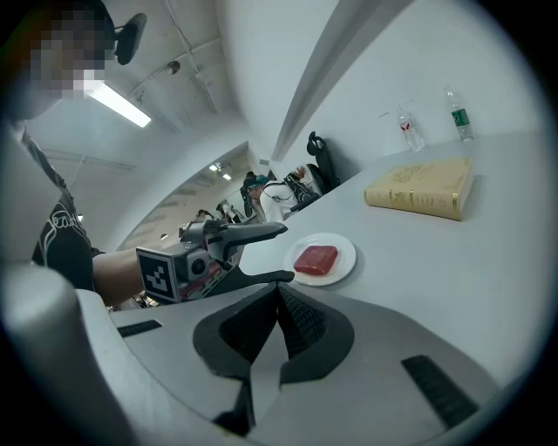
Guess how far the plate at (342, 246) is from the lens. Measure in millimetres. 218 mm
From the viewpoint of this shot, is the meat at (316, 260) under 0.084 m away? No
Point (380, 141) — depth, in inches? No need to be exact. 24 in
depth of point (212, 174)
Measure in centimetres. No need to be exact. 397 cm
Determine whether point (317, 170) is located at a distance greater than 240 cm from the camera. No
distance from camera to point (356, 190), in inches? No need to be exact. 18 in
